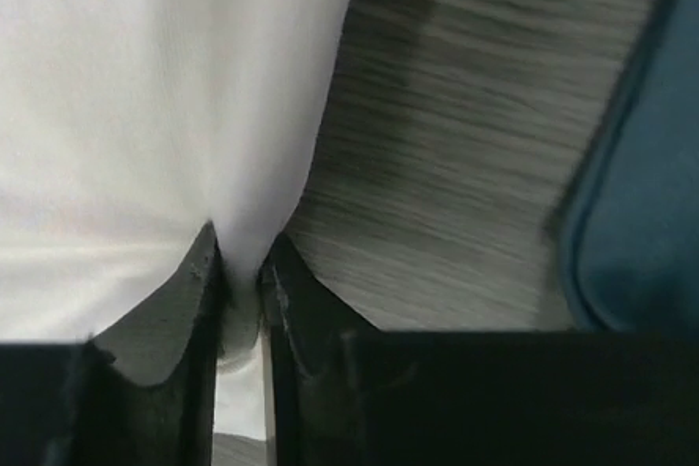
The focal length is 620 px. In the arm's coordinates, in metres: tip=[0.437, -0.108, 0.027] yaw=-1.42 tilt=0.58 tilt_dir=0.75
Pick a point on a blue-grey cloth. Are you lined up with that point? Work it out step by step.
Blue-grey cloth: at (662, 224)
Where the gripper would land: (245, 241)
Offset right in the image ≈ 0.087 m
Offset up in the image ≈ 0.017 m
Image right, in the arm's axes = (cos(yaw), sin(yaw)) = (cos(-1.42), sin(-1.42)) = (0.150, -0.989)
Image up, in the arm's axes = (-sin(yaw), cos(yaw)) = (0.989, 0.150)
Move = offset right × image right + offset up × image up = 0.087 × (0.150, -0.989) + 0.017 × (0.989, 0.150) = (0.030, -0.083) m
Goal = tip + move = (0.437, -0.108) + (0.030, -0.083) = (0.467, -0.191) m
Length of the move = √(0.030² + (-0.083)²) = 0.088 m
Lined up (within 0.02 m)? 0.088 ≥ 0.02, so no
